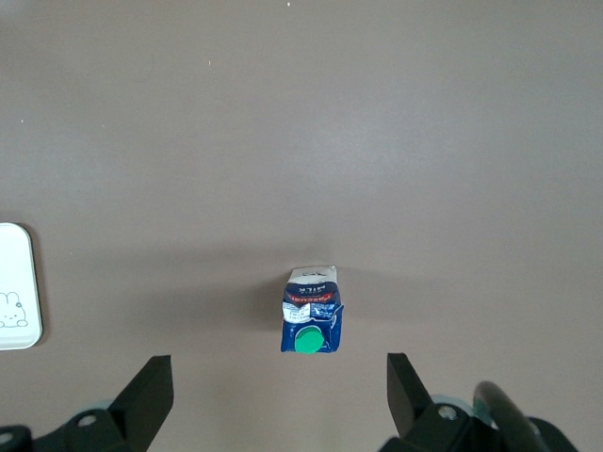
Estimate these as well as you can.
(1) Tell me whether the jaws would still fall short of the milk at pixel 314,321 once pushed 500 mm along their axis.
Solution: No
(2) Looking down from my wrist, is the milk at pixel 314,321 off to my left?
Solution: No
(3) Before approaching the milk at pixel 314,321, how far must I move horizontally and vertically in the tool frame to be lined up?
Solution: 25 mm right, 80 mm down
